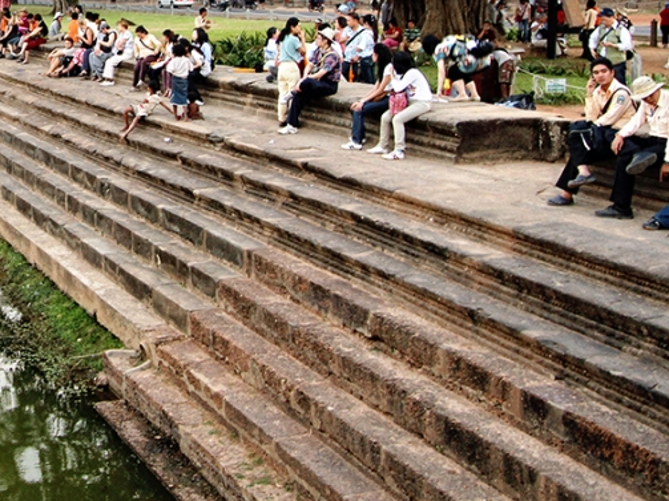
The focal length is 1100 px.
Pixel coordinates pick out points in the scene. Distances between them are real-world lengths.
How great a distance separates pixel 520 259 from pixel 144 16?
3550 cm

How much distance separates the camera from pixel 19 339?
28.6 feet

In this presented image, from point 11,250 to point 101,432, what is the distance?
450cm

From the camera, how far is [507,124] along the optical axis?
8747 millimetres

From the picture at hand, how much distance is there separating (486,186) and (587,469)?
3.35 metres

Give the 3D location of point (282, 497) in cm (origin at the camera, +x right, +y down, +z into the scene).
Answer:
(-26, 124, 553)

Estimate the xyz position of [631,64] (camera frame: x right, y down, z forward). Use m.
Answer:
(3.83, -2.41, 14.56)

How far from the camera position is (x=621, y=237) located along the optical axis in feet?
20.3

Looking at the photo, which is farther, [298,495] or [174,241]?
[174,241]

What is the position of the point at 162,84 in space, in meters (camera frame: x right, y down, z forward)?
(-2.07, -2.01, 13.19)

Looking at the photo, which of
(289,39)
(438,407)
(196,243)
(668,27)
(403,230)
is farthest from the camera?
(668,27)

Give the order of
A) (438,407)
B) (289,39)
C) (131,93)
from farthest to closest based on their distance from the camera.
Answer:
(131,93) → (289,39) → (438,407)

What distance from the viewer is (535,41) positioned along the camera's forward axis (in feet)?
65.6

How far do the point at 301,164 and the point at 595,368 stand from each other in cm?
415

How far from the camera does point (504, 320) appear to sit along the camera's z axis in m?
5.51

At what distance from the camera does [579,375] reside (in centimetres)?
506

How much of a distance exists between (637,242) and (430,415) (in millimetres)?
1609

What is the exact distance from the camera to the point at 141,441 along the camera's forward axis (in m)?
6.67

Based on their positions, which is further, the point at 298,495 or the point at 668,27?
the point at 668,27

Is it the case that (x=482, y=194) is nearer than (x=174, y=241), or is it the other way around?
(x=482, y=194)

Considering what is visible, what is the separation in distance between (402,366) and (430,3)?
1274cm

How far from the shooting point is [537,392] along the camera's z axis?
16.5 feet

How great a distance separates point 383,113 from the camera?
9.33m
